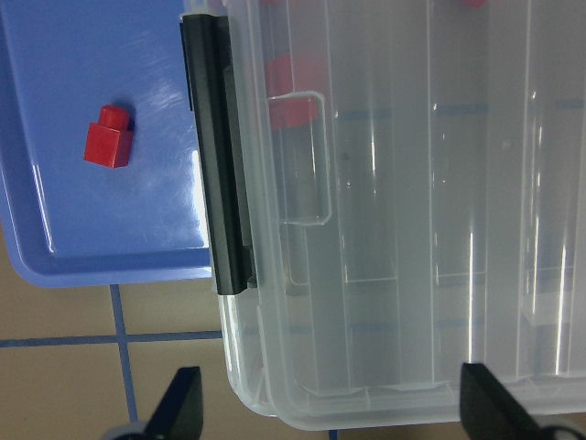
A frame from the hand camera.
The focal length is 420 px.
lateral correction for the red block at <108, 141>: left
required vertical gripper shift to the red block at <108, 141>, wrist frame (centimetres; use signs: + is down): -10.6
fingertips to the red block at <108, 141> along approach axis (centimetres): 26.1
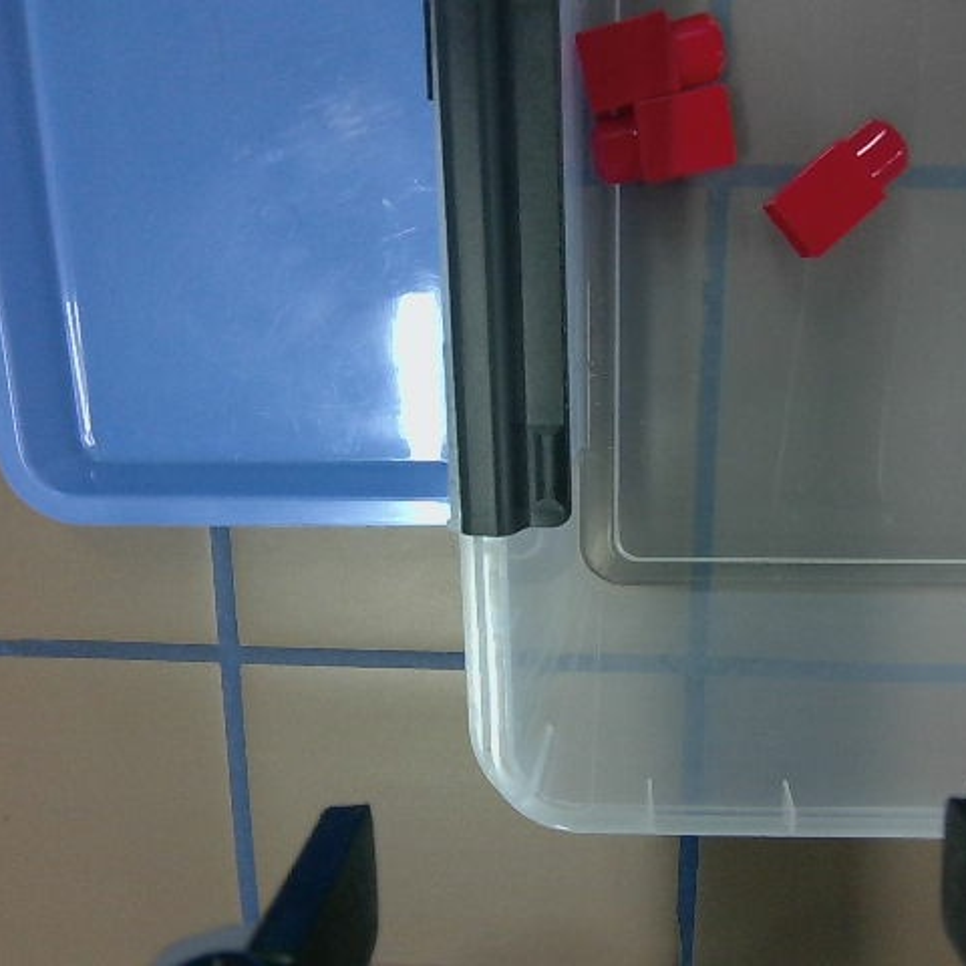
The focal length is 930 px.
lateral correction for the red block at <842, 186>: right
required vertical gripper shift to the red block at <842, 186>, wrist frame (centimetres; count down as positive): -15.3
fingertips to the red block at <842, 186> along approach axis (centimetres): 23.6
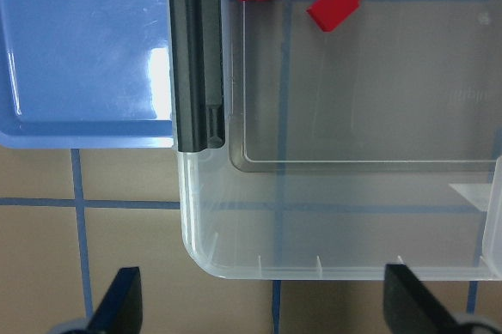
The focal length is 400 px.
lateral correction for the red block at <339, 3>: right
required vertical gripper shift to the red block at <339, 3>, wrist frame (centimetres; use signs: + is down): -15.3
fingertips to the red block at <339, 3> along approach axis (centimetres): 23.5
